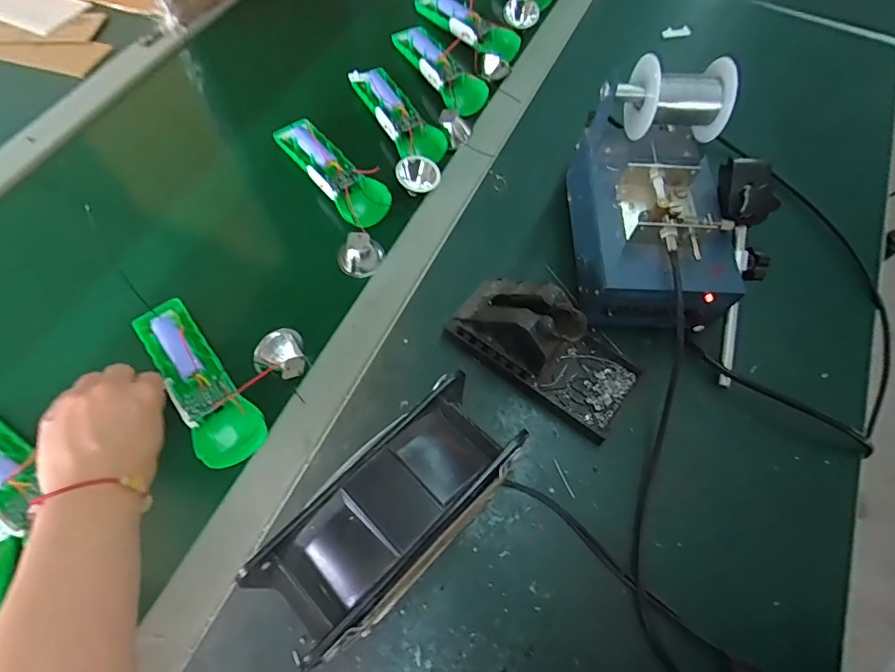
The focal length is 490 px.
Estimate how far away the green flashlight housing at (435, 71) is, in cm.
55.7
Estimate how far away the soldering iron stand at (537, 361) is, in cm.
40.4
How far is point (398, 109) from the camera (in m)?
0.52
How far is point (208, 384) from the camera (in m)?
0.39
